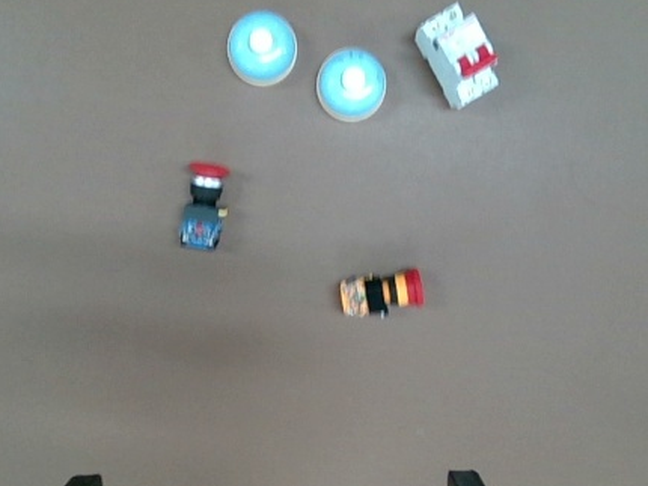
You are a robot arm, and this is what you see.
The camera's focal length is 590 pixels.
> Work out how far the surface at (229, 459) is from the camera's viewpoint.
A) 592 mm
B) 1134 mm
A
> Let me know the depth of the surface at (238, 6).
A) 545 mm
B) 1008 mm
A
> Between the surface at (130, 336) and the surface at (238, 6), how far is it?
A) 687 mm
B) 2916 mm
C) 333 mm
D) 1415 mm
C
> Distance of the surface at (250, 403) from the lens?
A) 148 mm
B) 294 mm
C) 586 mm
C
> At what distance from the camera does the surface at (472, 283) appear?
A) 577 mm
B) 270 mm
A
